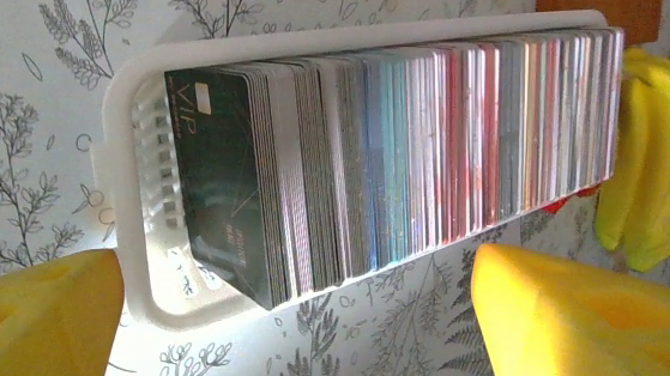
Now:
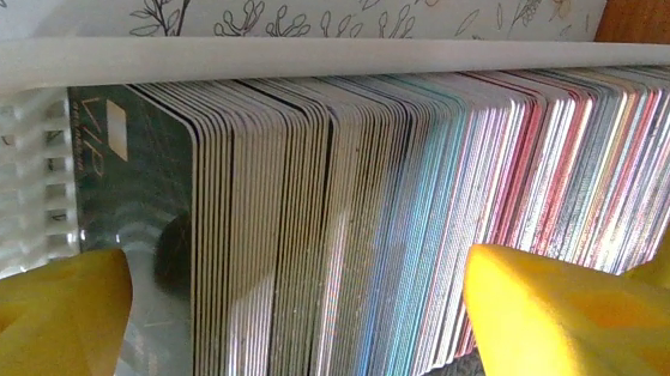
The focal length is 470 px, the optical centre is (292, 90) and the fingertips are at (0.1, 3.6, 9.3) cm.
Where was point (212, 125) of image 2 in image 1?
[255, 74]
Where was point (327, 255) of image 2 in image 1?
[331, 152]
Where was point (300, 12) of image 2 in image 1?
[300, 27]
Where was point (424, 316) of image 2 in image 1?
[410, 204]
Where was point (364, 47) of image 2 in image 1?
[335, 33]
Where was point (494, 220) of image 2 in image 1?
[445, 135]
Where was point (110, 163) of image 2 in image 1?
[200, 120]
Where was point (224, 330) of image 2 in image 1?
[278, 198]
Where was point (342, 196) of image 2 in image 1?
[333, 114]
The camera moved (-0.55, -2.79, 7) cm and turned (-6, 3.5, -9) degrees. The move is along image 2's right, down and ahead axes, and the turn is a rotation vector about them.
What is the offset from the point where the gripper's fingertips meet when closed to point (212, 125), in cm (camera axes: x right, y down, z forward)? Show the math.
Same point in image 1: (255, 74)
Lens distortion: small
Corrected for the turn = (255, 74) rotated by (6, -3.5, 9) degrees = (232, 16)
Shift in y = 16 - 125 = -109 px
Pixels from centre = 16 - 90 = -74 px
Depth = (focal length * move down - pixels from centre * move ahead) / shift = (470 * (-2.79) - (-74) * 7) / (-109) = (-1311.3 - (-518)) / (-109) = -793.3 / (-109) = 7.3 cm
Right of the camera = (x - centre x) * depth / focal length = (212 - 292) * 7.3 / 470 = -1.2 cm
Down from the camera = (y - centre y) * depth / focal length = (125 - 90) * 7.3 / 470 = 0.5 cm
Offset = (right, down, depth) - fingertips = (-1.2, 0.5, 7.3) - (0.1, 3.6, 9.3) = (-1.3, -3.1, -2.0) cm
Between the fingers? no
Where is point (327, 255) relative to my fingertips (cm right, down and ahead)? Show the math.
Same point in image 1: (331, 152)
Lens distortion: small
Corrected for the turn = (331, 152) rotated by (6, -3.5, 9) degrees = (296, 106)
Shift in y = 106 - 255 = -149 px
Pixels from centre = 106 - 90 = 16 px
Depth = (focal length * move down - pixels from centre * move ahead) / shift = (470 * (-2.79) - 16 * 7) / (-149) = (-1311.3 - 112) / (-149) = -1423.3 / (-149) = 9.6 cm
Right of the camera = (x - centre x) * depth / focal length = (327 - 292) * 9.6 / 470 = 0.7 cm
Down from the camera = (y - centre y) * depth / focal length = (255 - 90) * 9.6 / 470 = 3.4 cm
Offset = (right, down, depth) - fingertips = (0.7, 3.4, 9.6) - (0.1, 3.6, 9.3) = (0.6, -0.2, 0.3) cm
Between the fingers? yes
